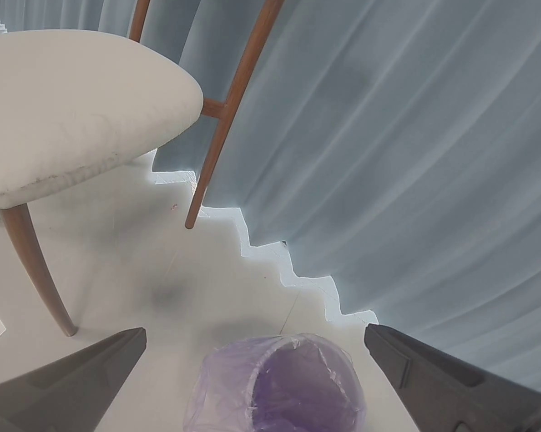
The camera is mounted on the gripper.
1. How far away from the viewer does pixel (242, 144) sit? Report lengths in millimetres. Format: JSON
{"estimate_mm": 588}
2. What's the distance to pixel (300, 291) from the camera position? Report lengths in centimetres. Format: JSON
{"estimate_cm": 74.6}
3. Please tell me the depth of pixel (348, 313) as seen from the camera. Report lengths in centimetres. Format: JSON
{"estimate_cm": 72.5}
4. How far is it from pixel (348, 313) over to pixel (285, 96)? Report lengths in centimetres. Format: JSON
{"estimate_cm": 66.8}
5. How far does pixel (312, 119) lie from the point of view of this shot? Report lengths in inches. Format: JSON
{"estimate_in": 20.9}
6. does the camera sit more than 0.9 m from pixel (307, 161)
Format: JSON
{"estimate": false}
